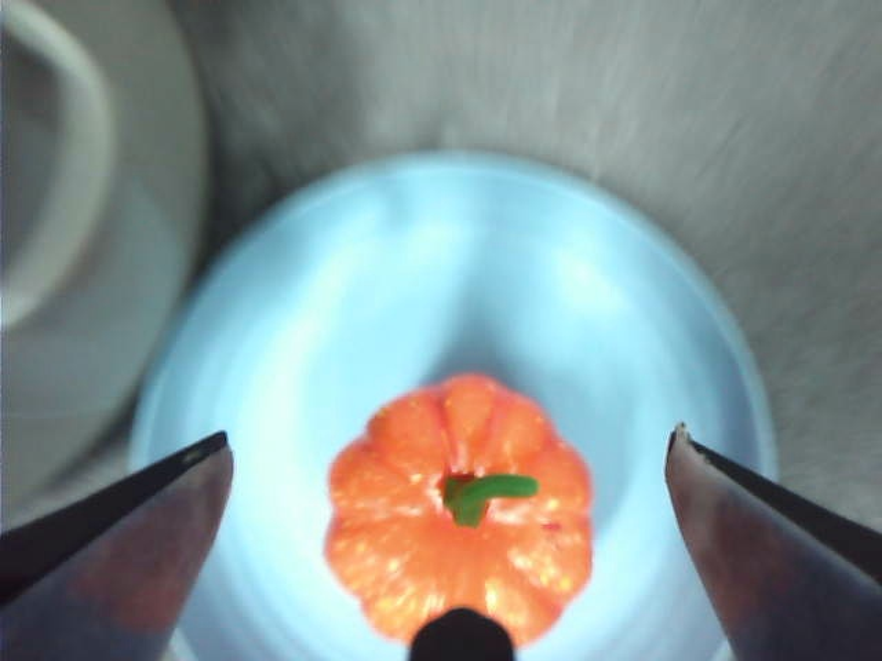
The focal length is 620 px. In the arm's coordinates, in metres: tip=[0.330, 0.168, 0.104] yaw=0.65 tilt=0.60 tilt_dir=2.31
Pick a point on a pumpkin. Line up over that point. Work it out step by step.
Pumpkin: at (460, 495)
Where the gripper would land: (457, 453)
Error right in the picture ≈ 0.002 m
Error up in the picture ≈ -0.011 m
Picture right, in the arm's axes = (cos(yaw), sin(yaw)) = (cos(0.65), sin(0.65)) = (0.796, 0.605)
Picture up, in the arm's axes = (-sin(yaw), cos(yaw)) = (-0.605, 0.796)
Move = error right × picture right + error up × picture up = 0.002 × (0.796, 0.605) + (-0.011) × (-0.605, 0.796) = (0.008, -0.008) m
Target = tip + move = (0.330, 0.168) + (0.008, -0.008) = (0.338, 0.160) m
Length of the move = √(0.008² + (-0.008)²) = 0.011 m
Lined up to begin with (within 0.02 m)? 0.011 < 0.02, so yes
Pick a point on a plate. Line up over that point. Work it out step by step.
Plate: at (408, 271)
Where the gripper would land: (457, 453)
Error right in the picture ≈ -0.021 m
Error up in the picture ≈ 0.067 m
Picture right, in the arm's axes = (cos(yaw), sin(yaw)) = (cos(0.65), sin(0.65)) = (0.796, 0.605)
Picture up, in the arm's axes = (-sin(yaw), cos(yaw)) = (-0.605, 0.796)
Move = error right × picture right + error up × picture up = -0.021 × (0.796, 0.605) + 0.067 × (-0.605, 0.796) = (-0.057, 0.041) m
Target = tip + move = (0.330, 0.168) + (-0.057, 0.041) = (0.273, 0.209) m
Length of the move = √((-0.057)² + 0.041²) = 0.070 m
Lined up to begin with (within 0.02 m)? 0.070 ≥ 0.02, so no
